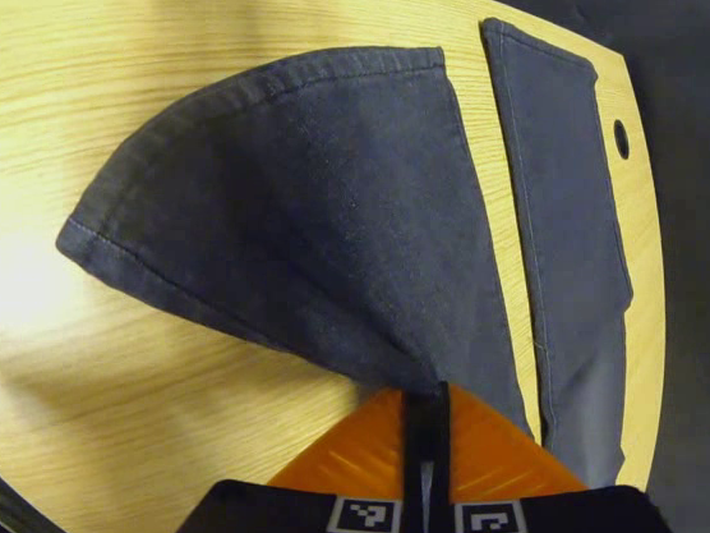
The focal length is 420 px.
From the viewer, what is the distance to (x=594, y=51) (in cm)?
41.9

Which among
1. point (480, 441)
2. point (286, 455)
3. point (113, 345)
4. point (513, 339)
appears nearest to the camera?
point (480, 441)

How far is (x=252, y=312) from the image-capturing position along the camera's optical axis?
15.6 cm

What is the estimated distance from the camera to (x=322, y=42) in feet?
0.586

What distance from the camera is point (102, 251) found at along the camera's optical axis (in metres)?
0.123

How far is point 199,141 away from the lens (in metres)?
0.141

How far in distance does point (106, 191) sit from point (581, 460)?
19.22 inches

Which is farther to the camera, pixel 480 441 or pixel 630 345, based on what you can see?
pixel 630 345

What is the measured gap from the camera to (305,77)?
16.6 cm

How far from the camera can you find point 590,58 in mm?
403

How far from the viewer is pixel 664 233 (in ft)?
1.885

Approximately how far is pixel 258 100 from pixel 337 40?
0.070 meters

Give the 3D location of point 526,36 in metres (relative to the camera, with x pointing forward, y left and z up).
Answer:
(0.285, -0.146, 0.231)

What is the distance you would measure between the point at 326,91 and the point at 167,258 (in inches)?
4.28

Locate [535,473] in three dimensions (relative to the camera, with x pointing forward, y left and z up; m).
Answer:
(0.082, -0.041, -0.060)

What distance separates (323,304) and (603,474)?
1.650 feet

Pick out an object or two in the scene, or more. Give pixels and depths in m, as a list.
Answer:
- dark denim jeans (304, 211): 0.168 m

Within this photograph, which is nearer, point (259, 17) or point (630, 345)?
point (259, 17)
